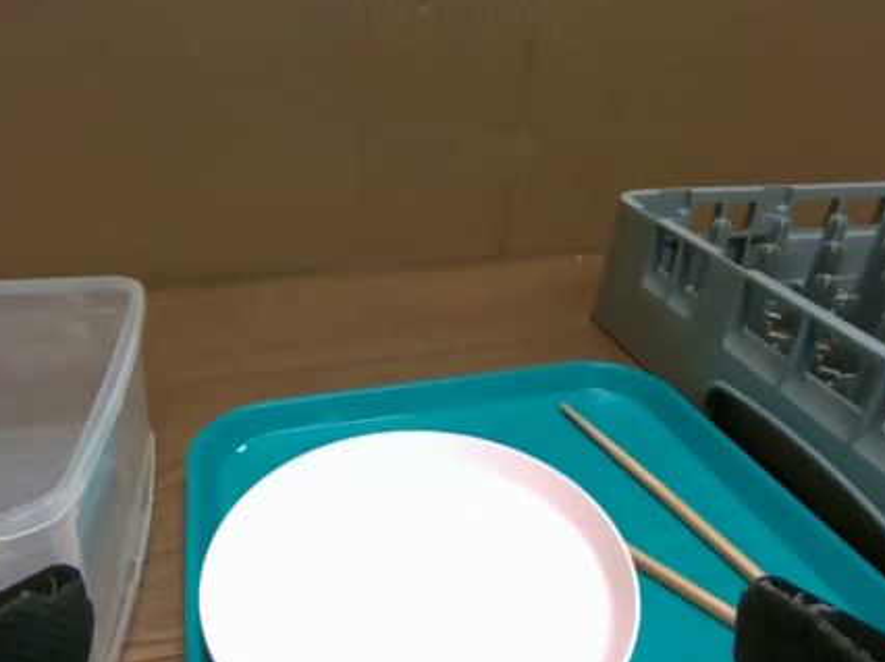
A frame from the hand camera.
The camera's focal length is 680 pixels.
**After going 5.9 inches forward, am I still short of the chopstick at [667, 497]? Reply YES or NO.**
YES

**Is the chopstick at [667, 497] sitting left or right of the fingertips?**
For the chopstick at [667, 497], it's right.

